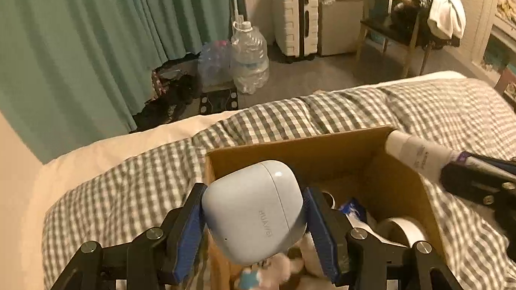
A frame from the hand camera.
will need to grip the bottle located at <249, 45>, how wide is it
(in inches) Round it. Say it as you would aloud.
=> ten inches
Between the cardboard box located at <349, 164> and the bottle located at <249, 45>, how far is it? (in inches) Round it. Say it as you would aloud.
=> fifty inches
Okay, the cardboard box located at <349, 164> versus the bottle located at <249, 45>: which one's closer to the camera?
=> the cardboard box
